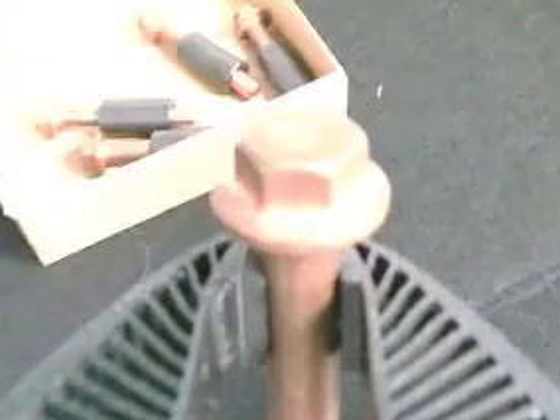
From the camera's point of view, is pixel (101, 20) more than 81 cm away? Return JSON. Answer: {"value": false}
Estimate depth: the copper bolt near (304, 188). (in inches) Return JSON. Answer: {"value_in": 4.2}
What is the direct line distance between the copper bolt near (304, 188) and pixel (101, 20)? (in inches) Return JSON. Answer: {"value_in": 15.6}
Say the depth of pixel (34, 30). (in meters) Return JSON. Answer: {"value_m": 0.474}
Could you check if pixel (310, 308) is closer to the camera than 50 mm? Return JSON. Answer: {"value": false}
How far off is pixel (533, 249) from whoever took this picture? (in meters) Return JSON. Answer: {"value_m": 0.391}
